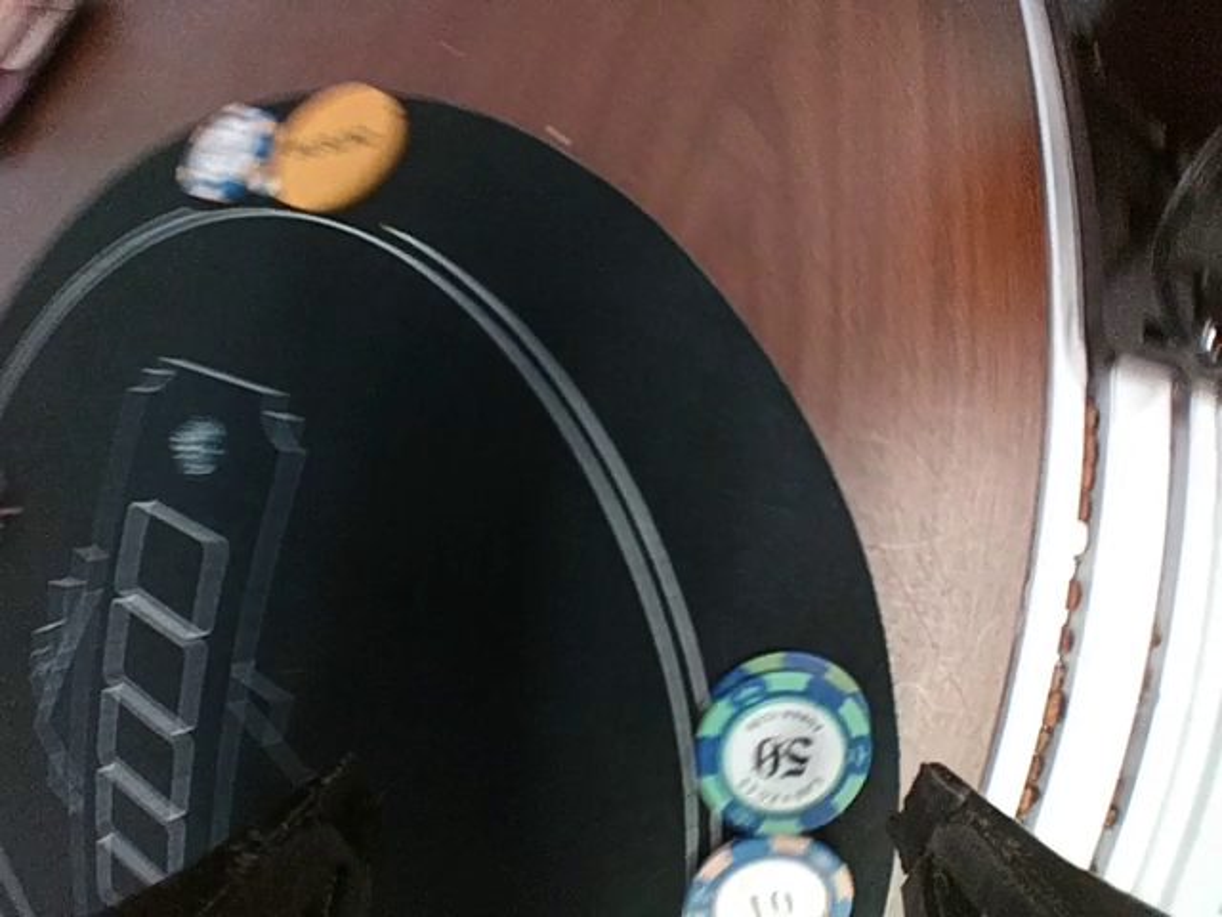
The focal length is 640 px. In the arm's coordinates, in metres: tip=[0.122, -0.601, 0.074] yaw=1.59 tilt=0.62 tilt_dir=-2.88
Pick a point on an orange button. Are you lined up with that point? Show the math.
Orange button: at (340, 146)
Where the gripper would land if lowered straight down: (671, 739)
Error right in the image ≈ -0.104 m
Error up in the image ≈ 0.173 m
Image right, in the arm's axes = (cos(yaw), sin(yaw)) = (cos(1.59), sin(1.59)) = (-0.019, 1.000)
Image up, in the arm's axes = (-sin(yaw), cos(yaw)) = (-1.000, -0.019)
Move = error right × image right + error up × image up = -0.104 × (-0.019, 1.000) + 0.173 × (-1.000, -0.019) = (-0.171, -0.107) m
Target = tip + move = (0.122, -0.601) + (-0.171, -0.107) = (-0.049, -0.708) m
Length of the move = √((-0.171)² + (-0.107)²) = 0.202 m
Lined up (within 0.02 m)? 0.202 ≥ 0.02, so no
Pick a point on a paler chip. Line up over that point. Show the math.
Paler chip: at (770, 883)
Where the gripper would land if lowered straight down: (671, 739)
Error right in the image ≈ 0.024 m
Error up in the image ≈ -0.036 m
Image right, in the arm's axes = (cos(yaw), sin(yaw)) = (cos(1.59), sin(1.59)) = (-0.019, 1.000)
Image up, in the arm's axes = (-sin(yaw), cos(yaw)) = (-1.000, -0.019)
Move = error right × image right + error up × image up = 0.024 × (-0.019, 1.000) + (-0.036) × (-1.000, -0.019) = (0.036, 0.025) m
Target = tip + move = (0.122, -0.601) + (0.036, 0.025) = (0.158, -0.576) m
Length of the move = √(0.036² + 0.025²) = 0.044 m
Lined up already (within 0.02 m)? 0.044 ≥ 0.02, so no
